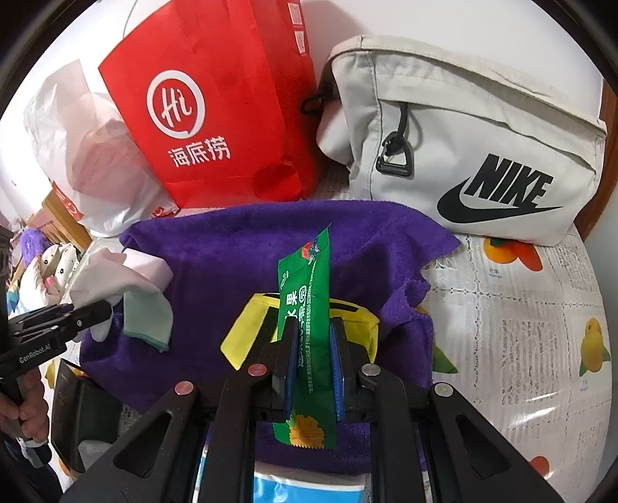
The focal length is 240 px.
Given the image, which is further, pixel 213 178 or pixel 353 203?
pixel 213 178

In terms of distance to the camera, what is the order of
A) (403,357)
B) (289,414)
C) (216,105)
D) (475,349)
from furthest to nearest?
(216,105) → (475,349) → (403,357) → (289,414)

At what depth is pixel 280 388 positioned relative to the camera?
6.7 cm

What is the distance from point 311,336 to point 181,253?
0.223 metres

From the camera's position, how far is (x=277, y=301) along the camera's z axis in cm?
17.8

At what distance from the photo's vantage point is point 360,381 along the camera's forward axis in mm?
72

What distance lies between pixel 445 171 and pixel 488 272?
0.107m

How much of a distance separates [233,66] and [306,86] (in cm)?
9.2

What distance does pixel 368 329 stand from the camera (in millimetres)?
137

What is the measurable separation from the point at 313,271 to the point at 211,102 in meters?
0.188

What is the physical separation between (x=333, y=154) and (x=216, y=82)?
137 mm

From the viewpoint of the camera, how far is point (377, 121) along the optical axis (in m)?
0.176

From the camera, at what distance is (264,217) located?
231 millimetres

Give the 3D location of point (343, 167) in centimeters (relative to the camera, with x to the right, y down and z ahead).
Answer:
(3.9, -12.7, 29.8)

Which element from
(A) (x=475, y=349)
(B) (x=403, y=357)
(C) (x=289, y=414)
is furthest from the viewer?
(A) (x=475, y=349)

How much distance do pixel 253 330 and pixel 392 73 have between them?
0.226m

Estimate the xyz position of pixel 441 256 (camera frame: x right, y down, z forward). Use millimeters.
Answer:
(116, -6, 195)

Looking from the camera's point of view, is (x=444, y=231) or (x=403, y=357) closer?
(x=403, y=357)

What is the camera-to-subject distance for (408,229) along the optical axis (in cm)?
18.2

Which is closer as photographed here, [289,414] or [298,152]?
[289,414]

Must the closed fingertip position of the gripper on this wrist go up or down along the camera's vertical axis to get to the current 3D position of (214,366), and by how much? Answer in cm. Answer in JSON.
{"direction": "down", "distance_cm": 4.9}

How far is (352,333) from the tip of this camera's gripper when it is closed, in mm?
24

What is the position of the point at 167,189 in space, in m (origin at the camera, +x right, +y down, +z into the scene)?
(-0.222, -0.112, 0.299)

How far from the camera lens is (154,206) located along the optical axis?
31.4cm

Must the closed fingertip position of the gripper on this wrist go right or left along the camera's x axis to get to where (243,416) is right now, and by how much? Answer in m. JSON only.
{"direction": "left", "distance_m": 0.020}

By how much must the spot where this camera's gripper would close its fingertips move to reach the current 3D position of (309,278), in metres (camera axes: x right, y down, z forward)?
(-0.004, -0.028, -0.004)

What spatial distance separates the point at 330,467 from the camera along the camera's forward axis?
10.3 cm
